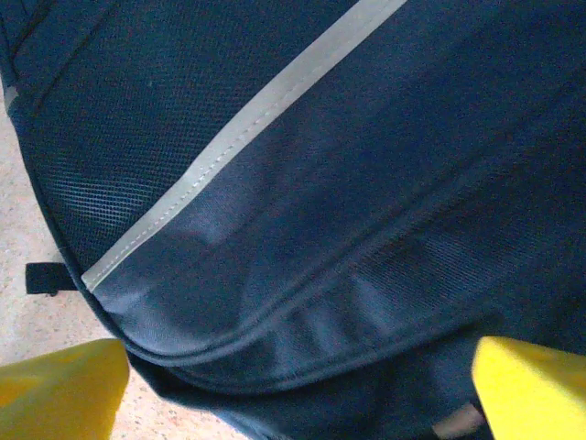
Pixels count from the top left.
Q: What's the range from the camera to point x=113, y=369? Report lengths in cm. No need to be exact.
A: 9 centimeters
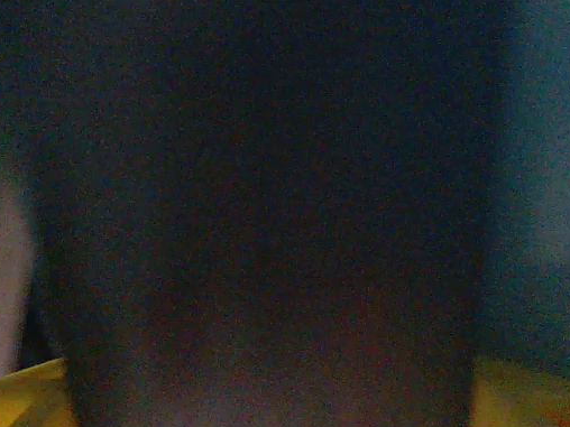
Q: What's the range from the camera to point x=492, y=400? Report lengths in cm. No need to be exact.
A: 8 centimeters
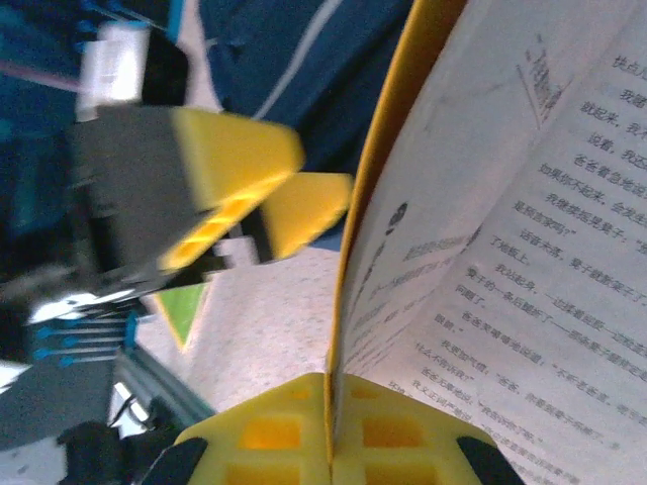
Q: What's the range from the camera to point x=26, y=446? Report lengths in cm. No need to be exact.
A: 41 centimeters
